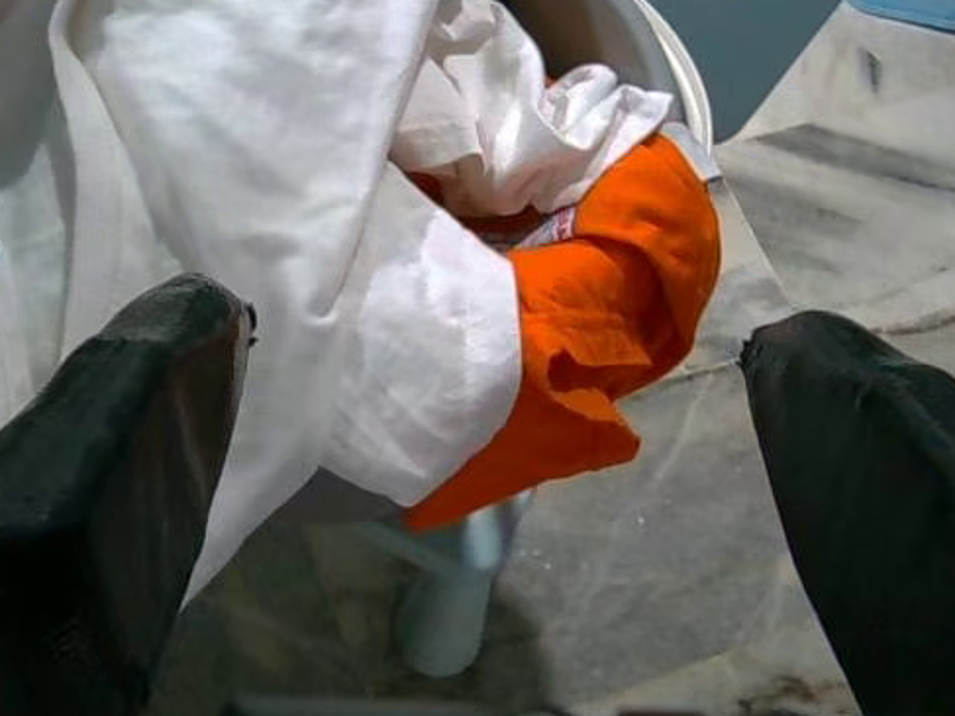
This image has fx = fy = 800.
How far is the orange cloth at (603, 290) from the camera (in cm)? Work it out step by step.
Real span ≈ 15.3 cm
Endpoints: (526, 487), (663, 138)
Span in pixels = √((663 − 526)² + (487 − 138)²) = 375 px
Distance = focal length × real span / span in pixels = 800 × 15.3 / 375 = 32.6 cm
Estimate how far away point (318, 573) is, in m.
0.798
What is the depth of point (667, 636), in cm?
80.6
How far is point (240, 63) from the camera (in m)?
0.266
